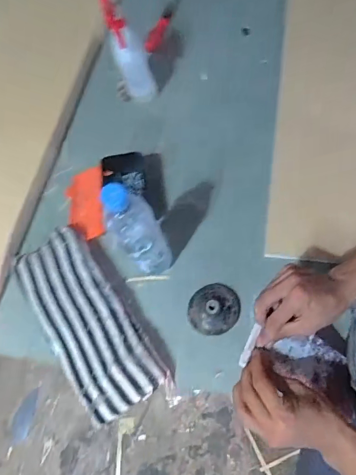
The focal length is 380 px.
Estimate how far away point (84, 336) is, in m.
0.59
